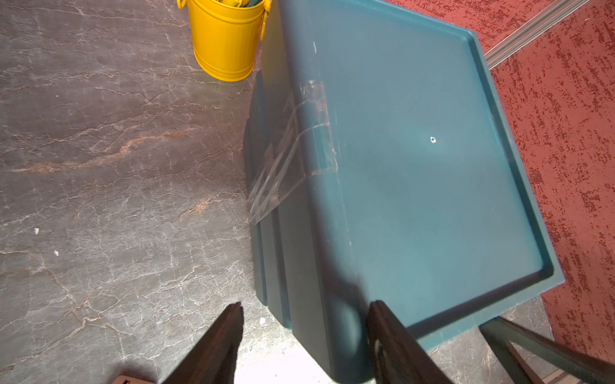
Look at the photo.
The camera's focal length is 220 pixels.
Centering the tool tip on the yellow metal pen cup near 227,27 calls for a sideways translation of 0.093 metres left.
As shown by the wrist cam, the gripper reaches the yellow metal pen cup near 227,27 in aim by moving up.
